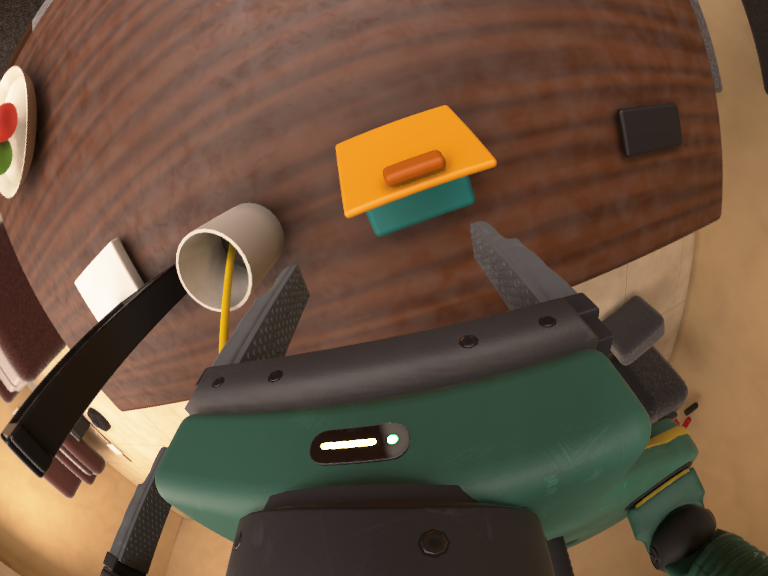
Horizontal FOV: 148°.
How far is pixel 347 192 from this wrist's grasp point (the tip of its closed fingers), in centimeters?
9.0

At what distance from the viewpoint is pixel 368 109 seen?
327 millimetres

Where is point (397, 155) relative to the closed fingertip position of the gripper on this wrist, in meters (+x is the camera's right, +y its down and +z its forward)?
(0.011, -0.100, 0.061)

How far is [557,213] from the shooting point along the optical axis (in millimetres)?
388

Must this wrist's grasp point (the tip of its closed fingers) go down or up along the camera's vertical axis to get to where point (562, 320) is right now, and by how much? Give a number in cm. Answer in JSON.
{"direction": "down", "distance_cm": 2.5}

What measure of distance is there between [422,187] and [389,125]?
0.112 metres

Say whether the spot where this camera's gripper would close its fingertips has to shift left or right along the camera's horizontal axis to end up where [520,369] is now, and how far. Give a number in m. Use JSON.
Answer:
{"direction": "right", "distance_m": 0.027}

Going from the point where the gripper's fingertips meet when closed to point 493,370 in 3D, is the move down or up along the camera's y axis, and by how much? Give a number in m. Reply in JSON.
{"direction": "down", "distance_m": 0.034}

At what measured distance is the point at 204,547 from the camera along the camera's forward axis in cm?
321.1

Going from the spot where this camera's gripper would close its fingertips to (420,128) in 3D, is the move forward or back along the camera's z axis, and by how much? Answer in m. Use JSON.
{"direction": "forward", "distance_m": 0.074}

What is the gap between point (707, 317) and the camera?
3.764ft

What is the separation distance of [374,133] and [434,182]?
0.363ft

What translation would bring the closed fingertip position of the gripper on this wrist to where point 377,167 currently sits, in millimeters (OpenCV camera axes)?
(-7, -88, 61)

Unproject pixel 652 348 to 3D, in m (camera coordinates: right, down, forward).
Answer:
(1.785, 0.402, 1.385)

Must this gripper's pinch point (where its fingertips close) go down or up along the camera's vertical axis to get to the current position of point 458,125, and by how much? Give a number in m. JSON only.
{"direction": "up", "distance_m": 0.134}

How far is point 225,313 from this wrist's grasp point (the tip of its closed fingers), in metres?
0.212

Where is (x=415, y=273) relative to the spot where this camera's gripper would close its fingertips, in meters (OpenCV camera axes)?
(0.045, -0.004, 0.251)

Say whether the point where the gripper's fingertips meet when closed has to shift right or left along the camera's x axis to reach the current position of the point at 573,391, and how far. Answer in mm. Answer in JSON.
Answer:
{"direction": "right", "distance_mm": 34}

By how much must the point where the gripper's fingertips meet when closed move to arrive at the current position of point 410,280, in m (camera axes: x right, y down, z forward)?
(0.038, 0.006, 0.257)

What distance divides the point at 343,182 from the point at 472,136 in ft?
0.398
